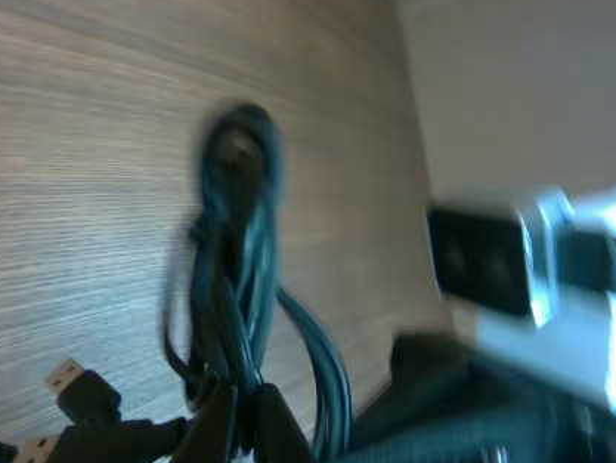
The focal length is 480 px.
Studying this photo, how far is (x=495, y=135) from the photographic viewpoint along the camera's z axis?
2.727ft

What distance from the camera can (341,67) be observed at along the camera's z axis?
62.1cm

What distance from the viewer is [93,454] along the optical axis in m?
0.12

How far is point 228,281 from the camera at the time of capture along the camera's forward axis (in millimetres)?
98

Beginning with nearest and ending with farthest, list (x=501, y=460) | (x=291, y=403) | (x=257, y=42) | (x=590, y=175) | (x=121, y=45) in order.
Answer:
(x=501, y=460), (x=121, y=45), (x=291, y=403), (x=257, y=42), (x=590, y=175)

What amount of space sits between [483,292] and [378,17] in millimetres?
700

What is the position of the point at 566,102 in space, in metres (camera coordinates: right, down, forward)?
(0.392, -0.197, 0.783)

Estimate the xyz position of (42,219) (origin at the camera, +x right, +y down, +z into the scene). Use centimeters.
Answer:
(-14.3, -0.6, 24.2)

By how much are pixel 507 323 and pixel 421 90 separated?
771 mm

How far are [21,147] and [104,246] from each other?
72 mm

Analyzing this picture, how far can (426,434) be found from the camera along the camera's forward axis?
145 millimetres

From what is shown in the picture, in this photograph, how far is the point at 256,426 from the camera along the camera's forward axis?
73mm

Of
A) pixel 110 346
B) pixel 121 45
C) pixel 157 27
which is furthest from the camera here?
pixel 157 27

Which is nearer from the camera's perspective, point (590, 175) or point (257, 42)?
point (257, 42)

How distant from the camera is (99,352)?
26.1cm

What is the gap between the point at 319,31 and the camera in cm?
57.9

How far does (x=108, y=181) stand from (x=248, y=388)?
23.4 centimetres

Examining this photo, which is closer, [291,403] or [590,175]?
[291,403]

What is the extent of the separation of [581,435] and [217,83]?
0.34 m

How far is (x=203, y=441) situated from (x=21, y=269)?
21.0 cm

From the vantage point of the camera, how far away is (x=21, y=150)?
238 mm

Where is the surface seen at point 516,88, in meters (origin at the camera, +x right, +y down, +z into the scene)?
(0.331, -0.230, 0.813)

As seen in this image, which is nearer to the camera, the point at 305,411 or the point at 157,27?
the point at 157,27
